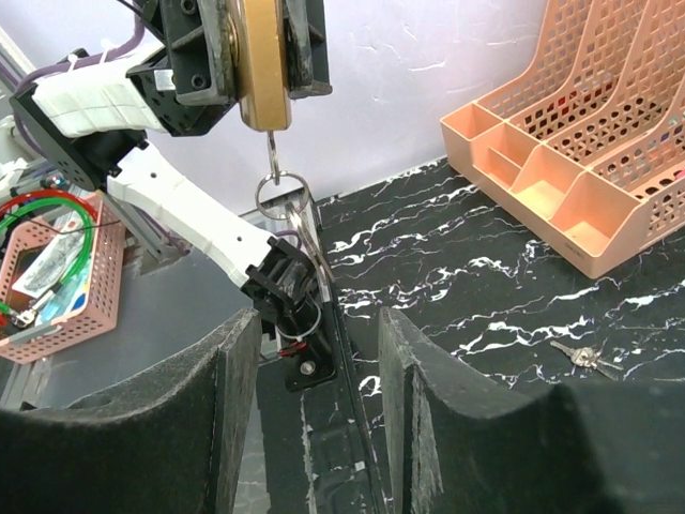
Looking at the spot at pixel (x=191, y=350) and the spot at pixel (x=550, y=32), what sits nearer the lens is the spot at pixel (x=191, y=350).
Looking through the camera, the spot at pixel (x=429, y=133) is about 84.1 centimetres away.
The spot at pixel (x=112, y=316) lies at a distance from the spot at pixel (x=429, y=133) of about 64.7 centimetres.
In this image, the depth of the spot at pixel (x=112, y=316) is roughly 80.1 centimetres.
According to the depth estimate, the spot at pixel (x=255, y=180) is 84.4 centimetres from the camera.
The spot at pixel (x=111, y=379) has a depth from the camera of 71.8 centimetres.
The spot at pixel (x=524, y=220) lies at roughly 64.8 centimetres from the camera.
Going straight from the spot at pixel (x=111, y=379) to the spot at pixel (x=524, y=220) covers 66.5 centimetres.
